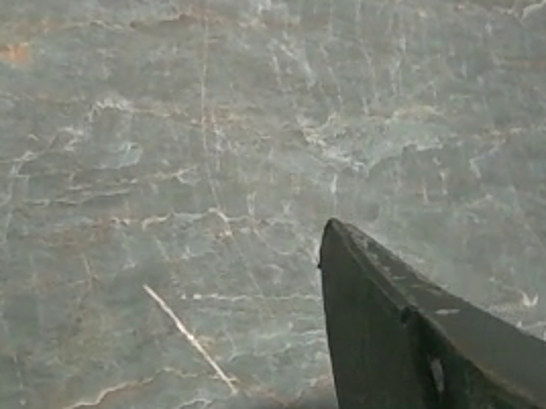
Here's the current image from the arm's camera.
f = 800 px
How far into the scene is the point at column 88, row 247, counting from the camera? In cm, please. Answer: 38.2
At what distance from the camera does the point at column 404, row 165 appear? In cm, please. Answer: 48.8
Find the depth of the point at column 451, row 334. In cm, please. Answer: 9.7
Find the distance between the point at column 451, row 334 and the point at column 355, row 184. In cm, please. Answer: 37.2
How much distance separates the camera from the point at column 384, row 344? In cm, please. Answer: 11.2
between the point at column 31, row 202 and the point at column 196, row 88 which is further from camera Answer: point at column 196, row 88
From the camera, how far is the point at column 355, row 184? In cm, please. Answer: 46.7
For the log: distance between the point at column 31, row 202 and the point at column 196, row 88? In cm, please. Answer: 11.3
